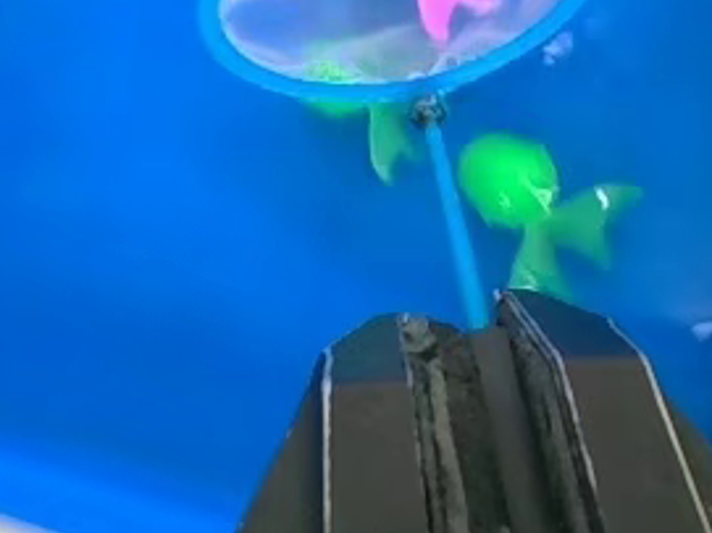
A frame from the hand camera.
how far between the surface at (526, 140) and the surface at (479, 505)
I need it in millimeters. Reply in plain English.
Approximately 147 mm.
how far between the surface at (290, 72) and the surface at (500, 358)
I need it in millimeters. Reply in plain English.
Approximately 129 mm.
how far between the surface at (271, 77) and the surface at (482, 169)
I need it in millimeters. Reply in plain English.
Approximately 44 mm.
